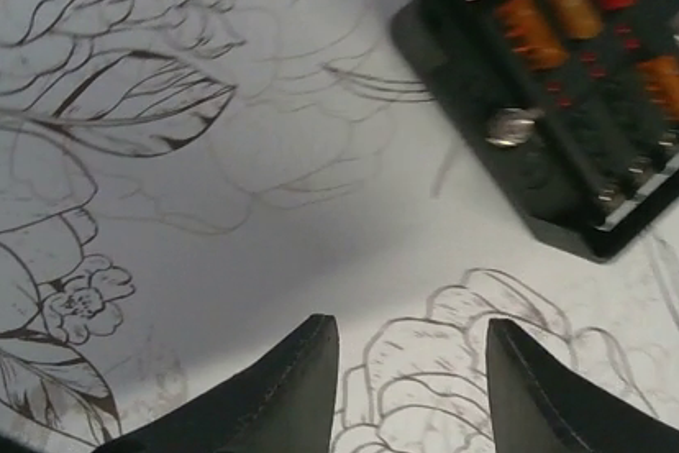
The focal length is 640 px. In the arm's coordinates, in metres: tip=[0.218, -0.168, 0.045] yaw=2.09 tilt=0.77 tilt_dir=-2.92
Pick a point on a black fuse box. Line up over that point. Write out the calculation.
Black fuse box: at (578, 48)
Spot straight below the gripper: (357, 292)
Error right in the picture ≈ 0.053 m
Error up in the picture ≈ 0.067 m
Picture right, in the arm's axes = (cos(yaw), sin(yaw)) = (cos(2.09), sin(2.09)) = (-0.496, 0.868)
Picture up, in the arm's axes = (-sin(yaw), cos(yaw)) = (-0.868, -0.496)
Move = error right · picture right + error up · picture up = 0.053 · (-0.496, 0.868) + 0.067 · (-0.868, -0.496) = (-0.084, 0.013) m
Goal = tip + move = (0.218, -0.168) + (-0.084, 0.013) = (0.134, -0.155) m
Length of the move = √((-0.084)² + 0.013²) = 0.085 m
Already lined up (within 0.02 m)? 0.085 ≥ 0.02, so no
